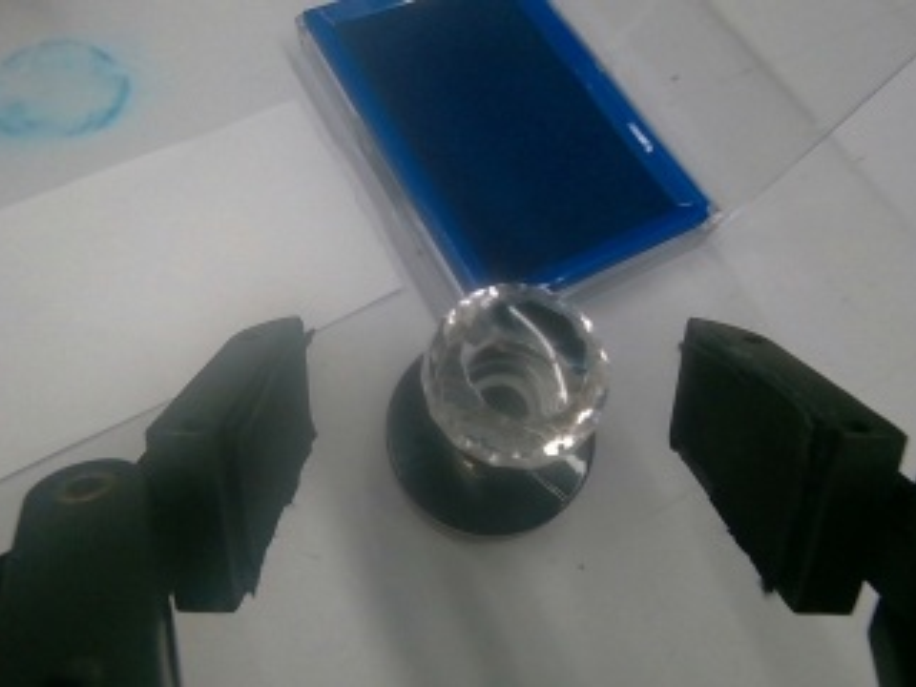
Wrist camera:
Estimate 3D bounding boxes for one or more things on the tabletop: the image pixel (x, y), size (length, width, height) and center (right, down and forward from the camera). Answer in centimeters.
- clear crystal knob stamp: [490, 430], [5.6, 3.7, 7.0], [0.7, 2.0, 14.3] cm

